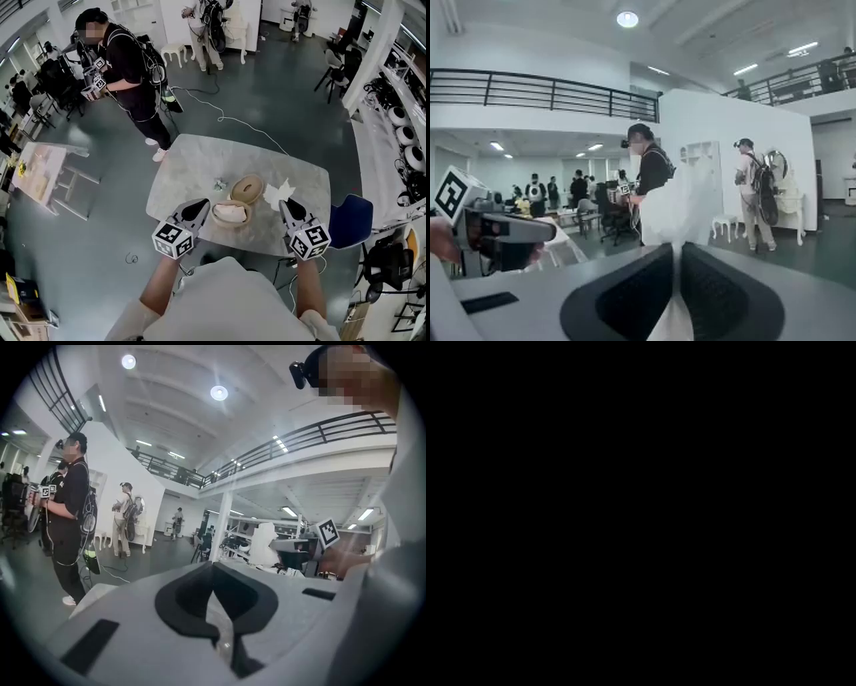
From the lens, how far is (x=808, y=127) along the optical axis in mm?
2037

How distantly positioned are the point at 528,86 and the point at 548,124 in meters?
1.037

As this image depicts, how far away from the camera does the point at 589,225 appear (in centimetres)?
427.2

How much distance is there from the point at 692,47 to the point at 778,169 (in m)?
5.389

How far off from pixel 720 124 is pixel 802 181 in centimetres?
196.2

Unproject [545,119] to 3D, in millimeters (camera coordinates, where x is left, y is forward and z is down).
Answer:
(2087, 3558, -1032)

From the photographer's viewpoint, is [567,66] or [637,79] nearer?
[567,66]

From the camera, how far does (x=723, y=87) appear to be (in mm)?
6635

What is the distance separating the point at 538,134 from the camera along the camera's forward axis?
3.882 metres

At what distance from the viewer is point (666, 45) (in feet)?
16.975

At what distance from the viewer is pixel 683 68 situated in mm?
5573

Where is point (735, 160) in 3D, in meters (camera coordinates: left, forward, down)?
(-1.806, 3.160, -0.176)

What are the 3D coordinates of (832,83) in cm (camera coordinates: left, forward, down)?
(-423.8, 231.3, -197.1)

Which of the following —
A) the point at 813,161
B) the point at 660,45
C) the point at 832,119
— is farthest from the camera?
the point at 660,45

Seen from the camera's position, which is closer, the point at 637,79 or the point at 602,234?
the point at 602,234

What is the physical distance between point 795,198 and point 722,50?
587.5 centimetres

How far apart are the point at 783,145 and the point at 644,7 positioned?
506.1 centimetres

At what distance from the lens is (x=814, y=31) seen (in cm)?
305.2

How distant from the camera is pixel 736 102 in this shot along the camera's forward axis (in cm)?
300.9

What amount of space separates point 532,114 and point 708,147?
3756 millimetres

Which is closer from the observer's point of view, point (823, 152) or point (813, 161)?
point (813, 161)

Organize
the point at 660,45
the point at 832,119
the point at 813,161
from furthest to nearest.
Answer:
the point at 660,45
the point at 832,119
the point at 813,161

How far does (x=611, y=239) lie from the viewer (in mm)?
3393
